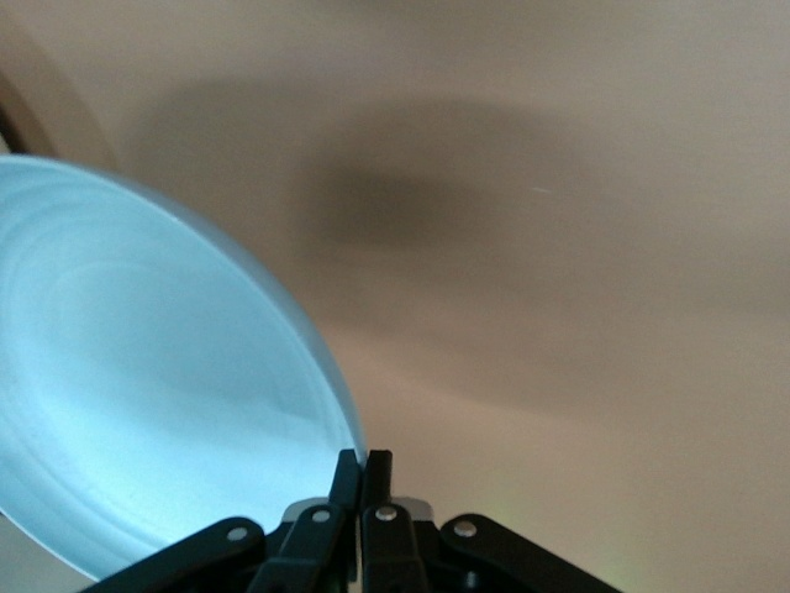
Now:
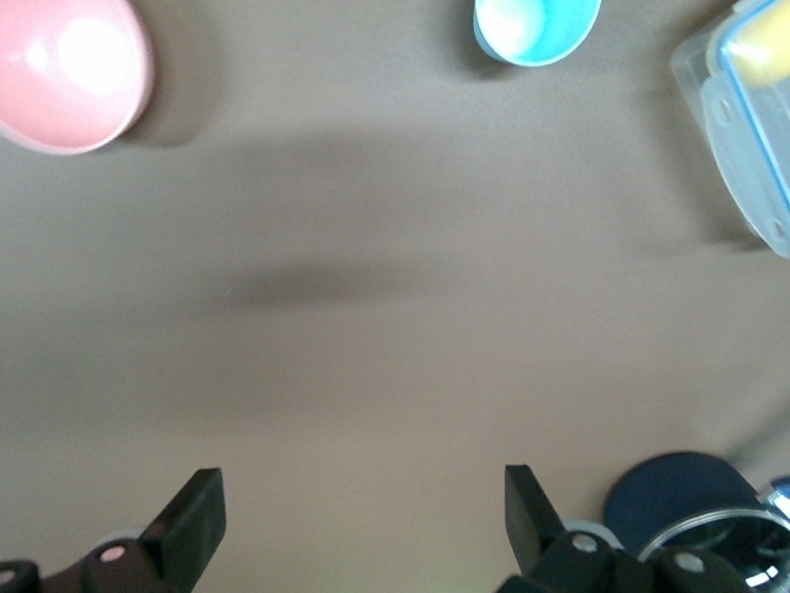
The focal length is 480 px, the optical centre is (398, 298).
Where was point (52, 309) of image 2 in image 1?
[246, 163]
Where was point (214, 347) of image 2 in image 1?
[484, 272]
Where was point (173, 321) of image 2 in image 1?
[431, 219]
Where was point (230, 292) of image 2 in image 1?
[550, 191]
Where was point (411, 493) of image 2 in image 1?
[692, 517]
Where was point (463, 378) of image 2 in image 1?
out of view
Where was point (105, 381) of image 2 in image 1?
[305, 279]
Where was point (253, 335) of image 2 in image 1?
[561, 269]
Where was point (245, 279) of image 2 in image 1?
[588, 174]
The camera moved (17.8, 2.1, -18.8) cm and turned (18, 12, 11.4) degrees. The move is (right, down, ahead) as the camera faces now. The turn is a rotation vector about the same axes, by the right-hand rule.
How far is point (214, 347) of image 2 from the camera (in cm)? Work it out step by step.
Match in image 1: (484, 272)
Lens distortion: small
Corrected for the turn = (484, 272) rotated by (-18, -12, -11.4) degrees = (392, 418)
Parallax in x = 392 - 214 = 178 px
Pixels from centre = 392 - 398 = -6 px
Depth = (focal length × move right - pixels from centre × move ahead) / parallax = (480 × 17.8 - (-6) × (-18.8)) / 178 = (8544 - 112.8) / 178 = 8431.2 / 178 = 47.4 cm
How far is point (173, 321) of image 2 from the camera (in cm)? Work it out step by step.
Match in image 1: (431, 219)
Lens distortion: small
Corrected for the turn = (431, 219) rotated by (-18, -12, -11.4) degrees = (329, 376)
Parallax in x = 329 - 173 = 156 px
Pixels from centre = 329 - 398 = -69 px
Depth = (focal length × move right - pixels from centre × move ahead) / parallax = (480 × 17.8 - (-69) × (-18.8)) / 156 = (8544 - 1297.2) / 156 = 7246.8 / 156 = 46.5 cm
